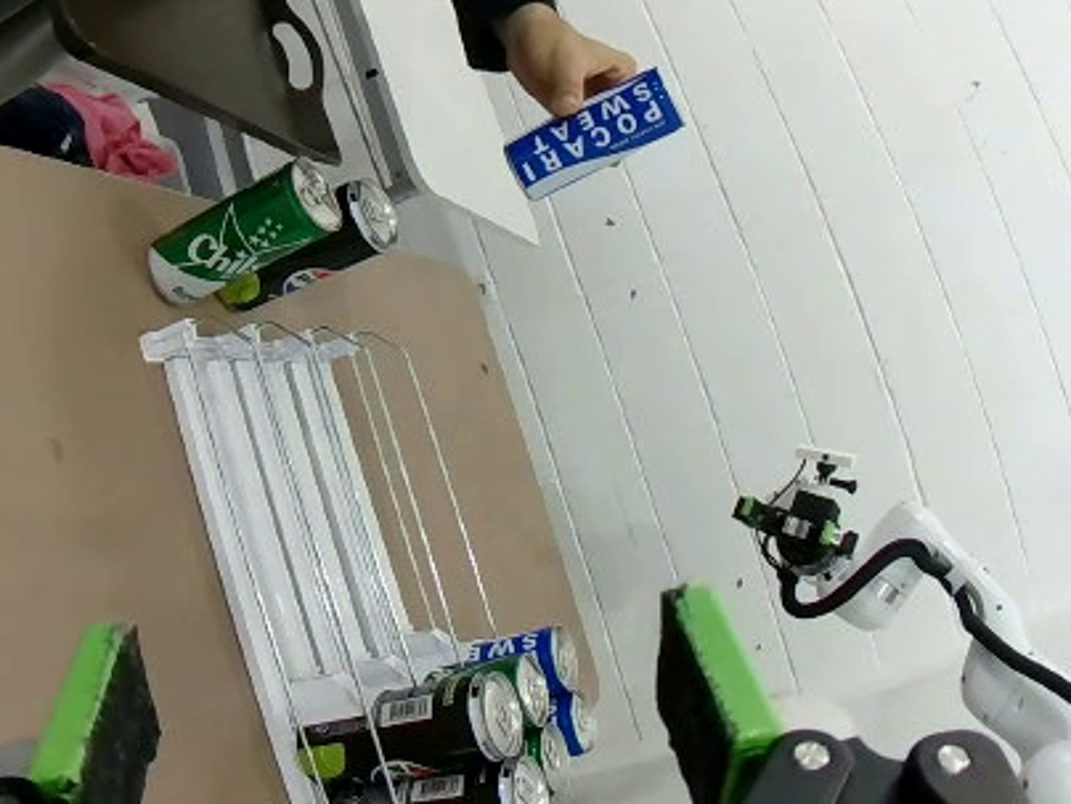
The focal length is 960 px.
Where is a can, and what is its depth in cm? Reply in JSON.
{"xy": [290, 208], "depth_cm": 58.2}
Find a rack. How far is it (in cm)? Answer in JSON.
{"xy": [295, 473], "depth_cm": 69.4}
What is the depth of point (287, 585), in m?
0.634
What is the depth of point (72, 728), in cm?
10.4
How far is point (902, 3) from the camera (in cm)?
194.6
